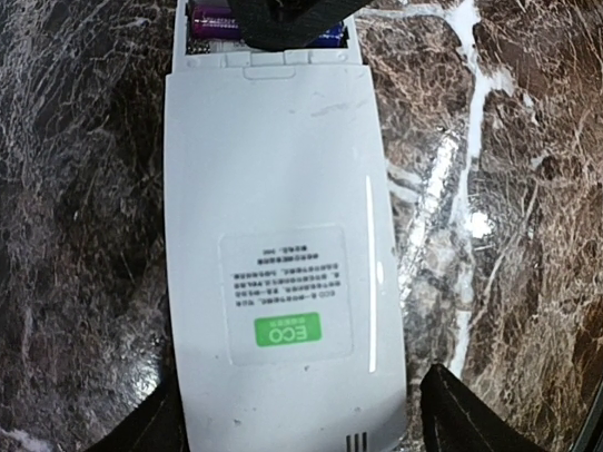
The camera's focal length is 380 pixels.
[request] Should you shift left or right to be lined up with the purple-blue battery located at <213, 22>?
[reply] Left
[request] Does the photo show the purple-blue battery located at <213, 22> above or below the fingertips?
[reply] Above
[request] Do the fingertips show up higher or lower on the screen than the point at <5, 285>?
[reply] Lower
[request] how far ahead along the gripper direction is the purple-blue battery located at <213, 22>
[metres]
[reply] 0.044 metres
